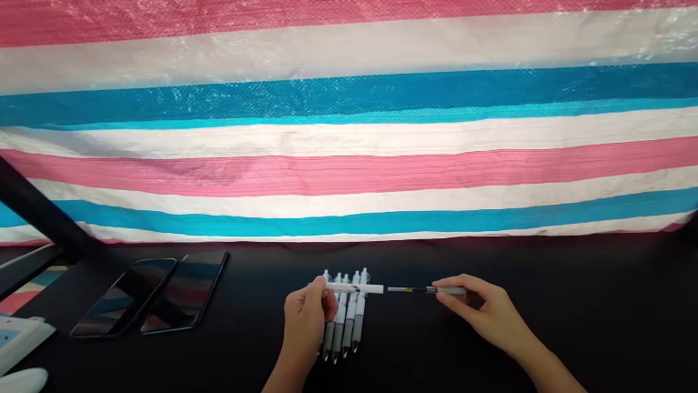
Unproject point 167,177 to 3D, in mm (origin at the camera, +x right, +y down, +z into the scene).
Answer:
(-239, -36, 402)

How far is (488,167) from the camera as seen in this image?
0.353m

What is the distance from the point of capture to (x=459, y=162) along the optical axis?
1.134 feet

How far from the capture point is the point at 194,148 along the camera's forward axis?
39.2 centimetres

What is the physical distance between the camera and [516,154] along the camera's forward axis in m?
0.335

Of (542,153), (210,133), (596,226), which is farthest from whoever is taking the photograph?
(596,226)

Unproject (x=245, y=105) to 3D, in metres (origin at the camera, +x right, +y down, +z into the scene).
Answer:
(-0.109, -0.129, 0.302)

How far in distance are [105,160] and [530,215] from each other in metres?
0.613

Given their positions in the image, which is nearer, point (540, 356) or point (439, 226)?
point (540, 356)

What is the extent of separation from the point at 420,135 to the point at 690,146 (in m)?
0.371

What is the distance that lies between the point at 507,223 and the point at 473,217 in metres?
0.067

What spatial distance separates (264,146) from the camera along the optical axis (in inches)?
14.72

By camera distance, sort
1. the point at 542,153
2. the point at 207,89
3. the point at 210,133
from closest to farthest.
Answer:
the point at 207,89, the point at 542,153, the point at 210,133

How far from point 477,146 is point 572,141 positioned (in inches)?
4.60

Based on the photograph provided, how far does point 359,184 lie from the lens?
14.91 inches

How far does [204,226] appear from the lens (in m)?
0.509

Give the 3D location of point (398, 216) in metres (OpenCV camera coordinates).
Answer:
(0.080, 0.040, 0.453)

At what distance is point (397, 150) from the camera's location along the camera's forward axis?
13.31 inches

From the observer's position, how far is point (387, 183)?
372 mm

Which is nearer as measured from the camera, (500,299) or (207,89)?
(207,89)

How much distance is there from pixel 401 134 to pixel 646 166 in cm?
35.8

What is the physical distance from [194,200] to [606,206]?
63.6cm

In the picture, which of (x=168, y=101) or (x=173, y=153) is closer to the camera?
(x=168, y=101)
